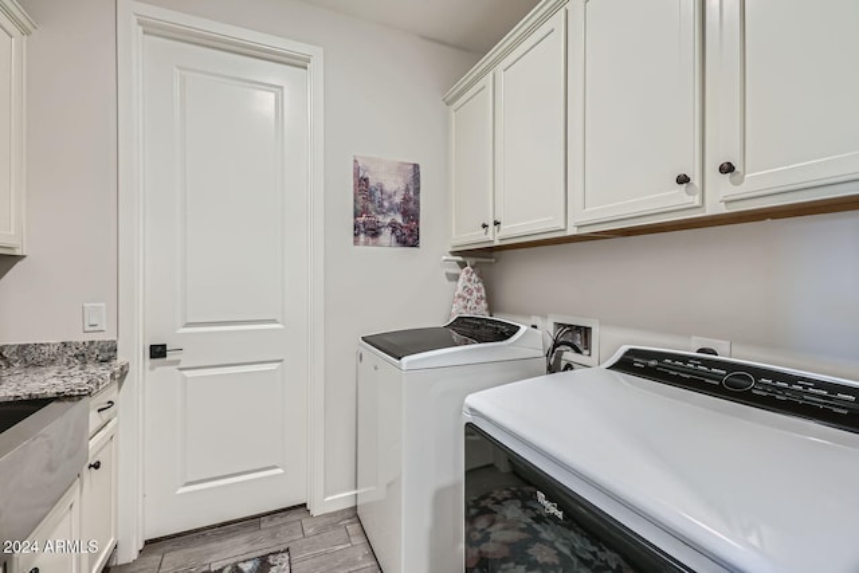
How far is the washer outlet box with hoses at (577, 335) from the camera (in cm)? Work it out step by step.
Edges: (548, 331), (599, 331)
Actual size ≈ 22.4 cm
Size in the image = 599 - 548 = 51 px
Focal length ≈ 380 px
Distance from the camera = focal length · actual size / size in the image = 380 · 22.4 / 51 = 166.9 cm
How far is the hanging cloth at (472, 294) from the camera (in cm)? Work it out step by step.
Edges: (468, 263), (468, 315)
Actual size ≈ 29.0 cm
Size in the image = 315 - 263 = 52 px
Distance from the camera = focal length · actual size / size in the image = 380 · 29.0 / 52 = 211.9 cm
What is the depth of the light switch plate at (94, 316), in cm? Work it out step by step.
Edges: (94, 302), (94, 332)
Actual size ≈ 12.6 cm
Size in the image = 332 - 302 = 30 px
Distance from the camera = focal length · actual size / size in the image = 380 · 12.6 / 30 = 159.6 cm
